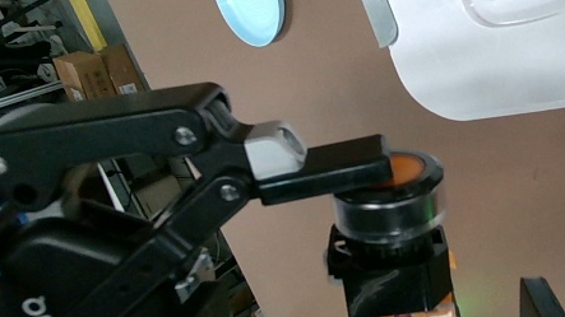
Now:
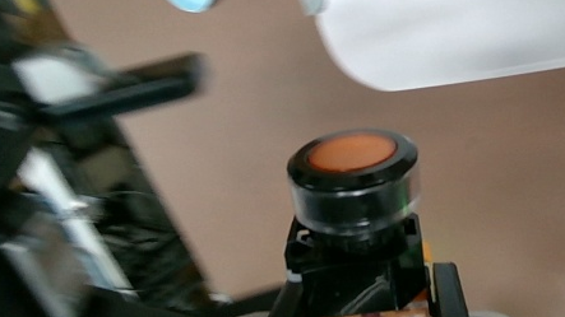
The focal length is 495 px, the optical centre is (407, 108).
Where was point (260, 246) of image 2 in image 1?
[312, 277]
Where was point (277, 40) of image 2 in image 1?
[338, 72]
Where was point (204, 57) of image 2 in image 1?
[265, 89]
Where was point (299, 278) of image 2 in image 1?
on the gripper
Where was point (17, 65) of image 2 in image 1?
moved
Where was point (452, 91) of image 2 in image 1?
[514, 122]
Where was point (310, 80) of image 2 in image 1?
[370, 112]
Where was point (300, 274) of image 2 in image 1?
on the gripper
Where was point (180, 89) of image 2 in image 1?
moved
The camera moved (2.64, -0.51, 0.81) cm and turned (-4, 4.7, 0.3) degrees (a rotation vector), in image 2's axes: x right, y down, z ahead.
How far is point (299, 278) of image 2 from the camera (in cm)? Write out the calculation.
Match in image 1: it moves with the camera, so can't triangulate
Estimated depth ≈ 14.0 cm
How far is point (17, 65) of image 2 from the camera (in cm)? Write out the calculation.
Match in image 1: it moved, so can't triangulate
Estimated depth ≈ 21.8 cm
